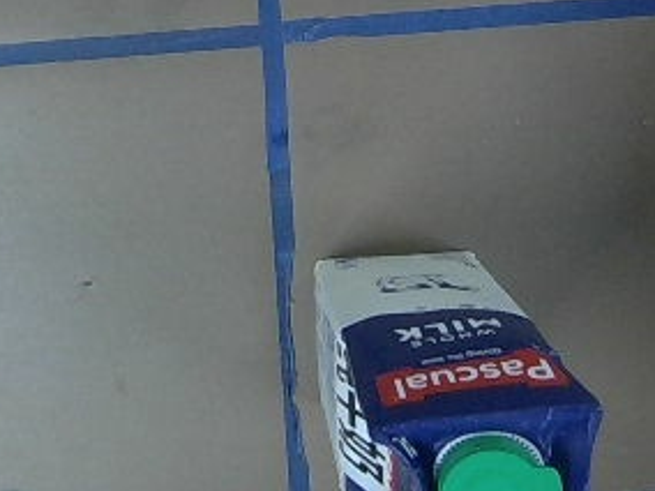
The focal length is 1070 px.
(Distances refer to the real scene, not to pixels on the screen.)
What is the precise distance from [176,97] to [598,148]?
0.642 feet

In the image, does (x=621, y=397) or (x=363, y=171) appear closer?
(x=363, y=171)

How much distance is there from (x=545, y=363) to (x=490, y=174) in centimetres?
16.8

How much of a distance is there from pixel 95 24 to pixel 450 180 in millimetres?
178

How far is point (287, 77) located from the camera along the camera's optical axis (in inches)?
19.02

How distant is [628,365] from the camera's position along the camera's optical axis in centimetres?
52.8

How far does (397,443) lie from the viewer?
12.85 inches

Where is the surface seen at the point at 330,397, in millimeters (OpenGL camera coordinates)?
(1, -62, -453)

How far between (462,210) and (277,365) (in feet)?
0.37

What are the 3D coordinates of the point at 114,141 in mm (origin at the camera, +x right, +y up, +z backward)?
(-98, 47, -484)

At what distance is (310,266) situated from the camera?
50.6cm

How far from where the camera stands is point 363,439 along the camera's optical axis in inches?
15.08

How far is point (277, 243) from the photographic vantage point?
0.50 m

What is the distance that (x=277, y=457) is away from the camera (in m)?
0.53

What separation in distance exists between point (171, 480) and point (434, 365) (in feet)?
0.71

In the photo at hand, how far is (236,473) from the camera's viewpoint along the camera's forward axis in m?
0.53

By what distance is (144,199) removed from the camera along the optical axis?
492 mm

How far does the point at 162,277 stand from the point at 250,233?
0.05 meters

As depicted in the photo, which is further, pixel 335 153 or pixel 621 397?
pixel 621 397

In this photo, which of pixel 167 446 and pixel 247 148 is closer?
pixel 247 148

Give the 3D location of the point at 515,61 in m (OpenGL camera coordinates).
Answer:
(0.086, 0.084, -0.489)
